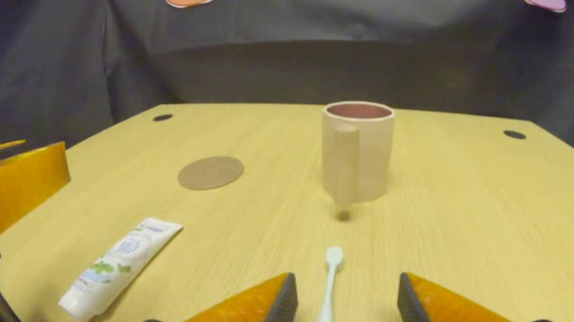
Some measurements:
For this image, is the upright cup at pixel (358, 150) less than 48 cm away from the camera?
yes
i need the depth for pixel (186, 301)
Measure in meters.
It's roughly 0.172 m from the lens.
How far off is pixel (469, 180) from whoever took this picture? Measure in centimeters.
Maybe 29.1 cm.
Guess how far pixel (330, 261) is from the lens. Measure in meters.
Its depth is about 0.198 m.
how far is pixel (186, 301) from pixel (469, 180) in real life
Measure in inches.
I get 13.7 in.
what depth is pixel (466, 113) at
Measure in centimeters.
It's about 55.5 cm away.
